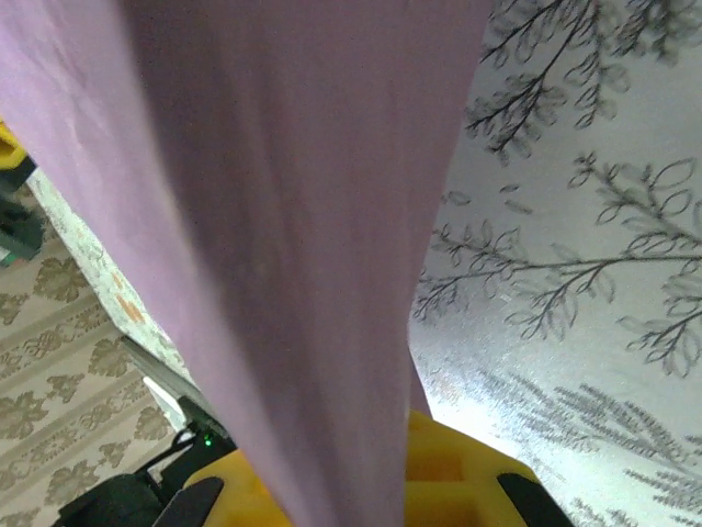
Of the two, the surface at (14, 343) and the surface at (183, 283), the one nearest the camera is the surface at (183, 283).
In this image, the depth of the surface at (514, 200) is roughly 89 mm.
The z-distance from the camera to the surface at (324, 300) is 61 mm.
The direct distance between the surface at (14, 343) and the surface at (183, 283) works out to 679 mm.
